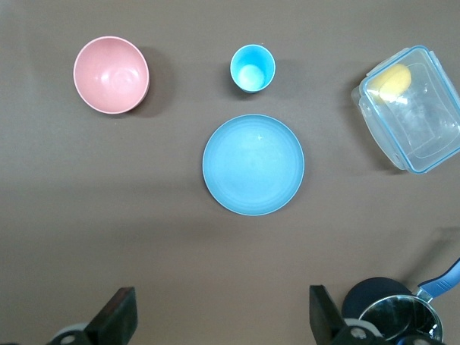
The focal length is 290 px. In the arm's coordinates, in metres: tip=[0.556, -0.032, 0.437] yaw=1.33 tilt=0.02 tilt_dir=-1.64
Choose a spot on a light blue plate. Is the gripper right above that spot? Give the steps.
Light blue plate: pixel (253, 164)
Going straight down, the gripper lands at: (240, 186)
Gap right in the picture ~ 0.025 m
Gap up in the picture ~ 0.044 m
Picture right, in the arm's axes = (cos(yaw), sin(yaw)) = (cos(1.33), sin(1.33)) = (0.238, 0.971)
Picture up, in the arm's axes = (-sin(yaw), cos(yaw)) = (-0.971, 0.238)
Move = gap right * picture right + gap up * picture up = 0.025 * (0.238, 0.971) + 0.044 * (-0.971, 0.238) = (-0.037, 0.035) m
Goal = tip + move = (0.556, -0.032) + (-0.037, 0.035) = (0.519, 0.003) m
Length of the move = sqrt((-0.037)**2 + 0.035**2) = 0.051 m
Lined up (within 0.02 m)? 0.051 >= 0.02, so no
